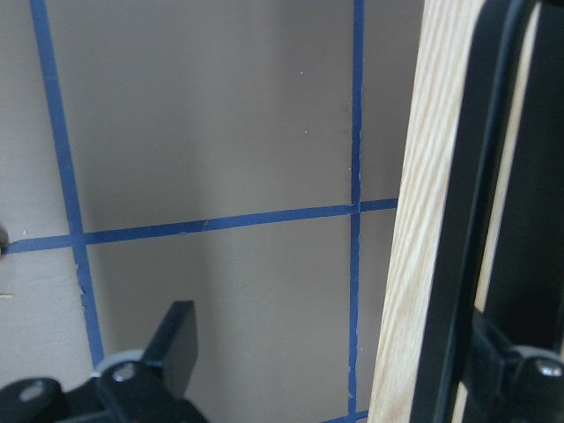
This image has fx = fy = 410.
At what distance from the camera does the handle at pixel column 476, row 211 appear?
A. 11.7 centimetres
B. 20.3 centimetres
A.
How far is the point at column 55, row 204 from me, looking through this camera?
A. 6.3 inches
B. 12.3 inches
B.
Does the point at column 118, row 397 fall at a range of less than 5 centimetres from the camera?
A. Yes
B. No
B.
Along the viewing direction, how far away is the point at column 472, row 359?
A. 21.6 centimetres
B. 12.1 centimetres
B.
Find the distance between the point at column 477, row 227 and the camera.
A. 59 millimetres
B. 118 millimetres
B.
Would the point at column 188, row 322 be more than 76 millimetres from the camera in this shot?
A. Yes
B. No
A.
